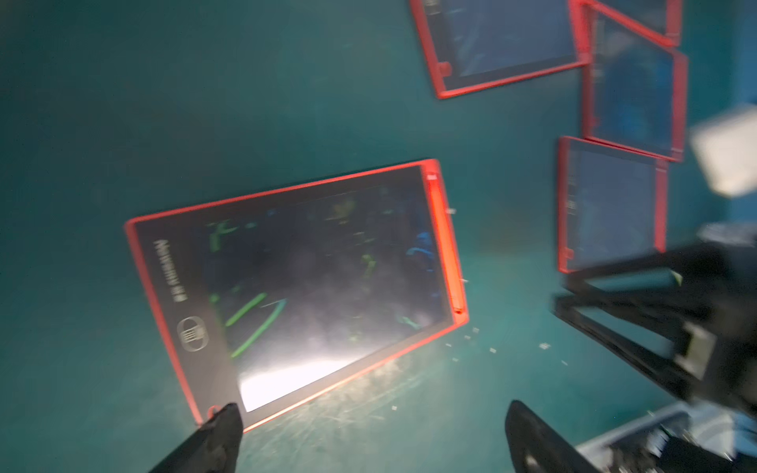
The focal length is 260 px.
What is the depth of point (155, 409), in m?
0.16
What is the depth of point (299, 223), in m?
0.19
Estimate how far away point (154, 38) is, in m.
0.15
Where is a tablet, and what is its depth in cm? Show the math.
Position in the image: (301, 283)
Edges: (159, 330), (459, 269)
Apparent size = √((459 − 159)² + (330 − 269)²) = 306 px
True size ≈ 22.5 cm
Distance from the camera = focal length × true size ÷ apparent size = 260 × 22.5 ÷ 306 = 19.1 cm
